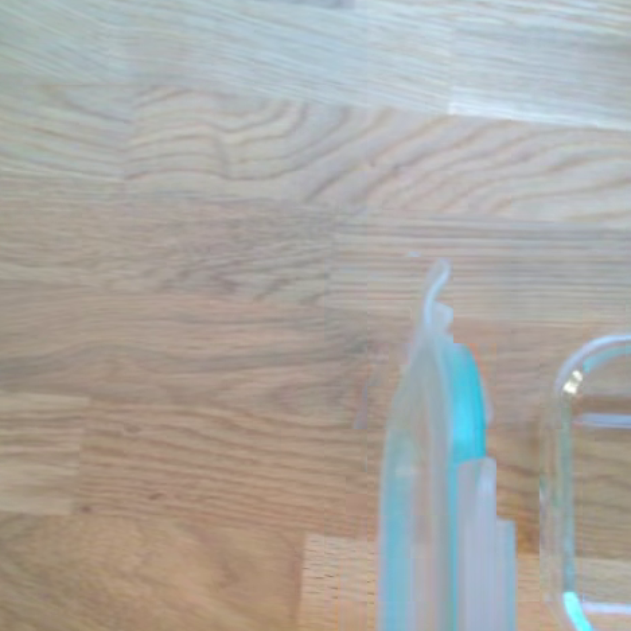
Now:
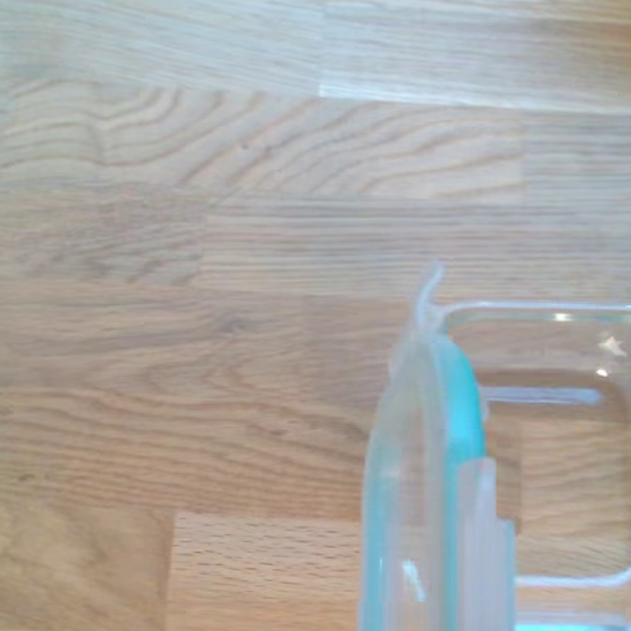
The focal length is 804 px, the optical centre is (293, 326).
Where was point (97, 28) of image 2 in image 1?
[221, 38]
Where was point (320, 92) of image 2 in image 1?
[450, 109]
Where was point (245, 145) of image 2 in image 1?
[373, 163]
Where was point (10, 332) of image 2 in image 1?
[137, 348]
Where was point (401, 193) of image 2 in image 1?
[531, 215]
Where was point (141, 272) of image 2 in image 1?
[269, 290]
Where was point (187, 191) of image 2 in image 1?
[314, 208]
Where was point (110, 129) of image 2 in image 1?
[236, 142]
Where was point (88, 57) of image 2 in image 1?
[212, 67]
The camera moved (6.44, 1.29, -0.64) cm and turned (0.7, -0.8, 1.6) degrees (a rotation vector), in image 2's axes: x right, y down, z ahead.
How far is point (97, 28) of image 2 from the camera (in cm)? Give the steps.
Same point in image 1: (221, 38)
Lens distortion: small
With the camera's turn undone = (221, 38) rotated by (-0.7, 0.8, -1.6) degrees = (225, 51)
Disparity in x = 225 - 97 = 128 px
Pixels from centre = 225 - 293 = -68 px
Depth = (focal length × move right - pixels from centre × move ahead) / disparity = (804 × 6.44 - (-68) × (-0.64)) / 128 = (5177.76 - 43.52) / 128 = 5134.24 / 128 = 40.1 cm
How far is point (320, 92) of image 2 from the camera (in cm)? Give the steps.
Same point in image 1: (450, 109)
Lens distortion: small
With the camera's turn undone = (450, 109) rotated by (-0.7, 0.8, -1.6) degrees = (455, 114)
Disparity in x = 455 - 320 = 135 px
Pixels from centre = 455 - 293 = 162 px
Depth = (focal length × move right - pixels from centre × move ahead) / disparity = (804 × 6.44 - 162 × (-0.64)) / 135 = (5177.76 - (-103.68)) / 135 = 5281.44 / 135 = 39.1 cm
